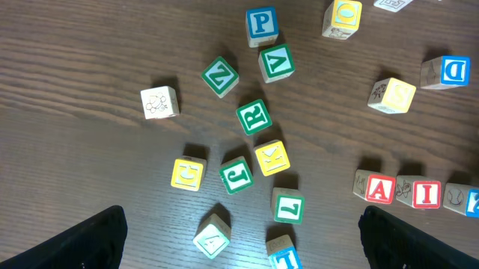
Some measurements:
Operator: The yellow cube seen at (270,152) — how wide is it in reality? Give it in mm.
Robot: 30 millimeters
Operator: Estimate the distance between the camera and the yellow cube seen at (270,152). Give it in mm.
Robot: 256 millimeters
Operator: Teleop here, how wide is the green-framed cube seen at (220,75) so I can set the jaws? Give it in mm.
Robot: 33 millimeters
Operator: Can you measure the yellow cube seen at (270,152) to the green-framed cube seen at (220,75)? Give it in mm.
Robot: 95 millimeters
